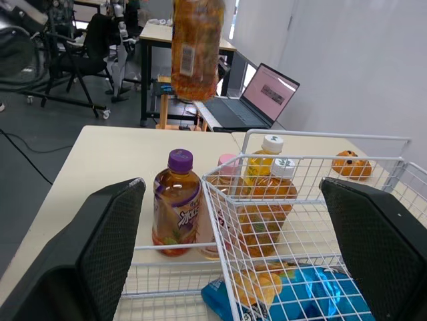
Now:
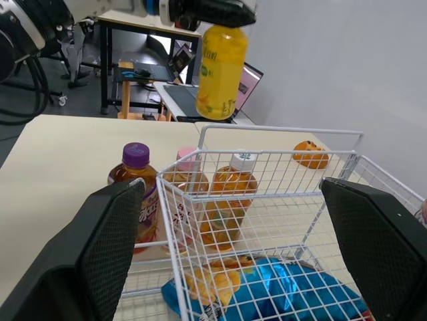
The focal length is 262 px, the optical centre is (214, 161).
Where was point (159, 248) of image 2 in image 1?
[199, 251]
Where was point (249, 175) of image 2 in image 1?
[289, 181]
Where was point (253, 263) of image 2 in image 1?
[296, 266]
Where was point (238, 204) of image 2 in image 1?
[279, 208]
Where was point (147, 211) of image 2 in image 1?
[189, 215]
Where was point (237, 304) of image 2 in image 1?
[281, 303]
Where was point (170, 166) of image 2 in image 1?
[214, 169]
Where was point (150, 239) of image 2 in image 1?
[190, 242]
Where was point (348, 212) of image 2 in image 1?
on the gripper
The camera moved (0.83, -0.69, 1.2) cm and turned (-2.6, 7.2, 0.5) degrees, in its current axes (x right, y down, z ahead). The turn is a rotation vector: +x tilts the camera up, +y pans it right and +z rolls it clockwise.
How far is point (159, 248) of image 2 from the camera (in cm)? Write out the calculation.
Same point in image 1: (199, 251)
Lens distortion: small
Without the rotation = (199, 251) rotated by (2.6, -7.2, -0.5) degrees = (167, 239)
Parallax in y = 239 - 248 = -9 px, too small to triangulate
Estimated depth: about 36.3 cm
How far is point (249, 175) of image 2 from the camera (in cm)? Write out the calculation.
Same point in image 1: (289, 181)
Lens distortion: small
Without the rotation = (289, 181) rotated by (2.6, -7.2, -0.5) degrees = (254, 168)
Parallax in y = 168 - 175 = -7 px, too small to triangulate
Estimated depth: about 32.7 cm
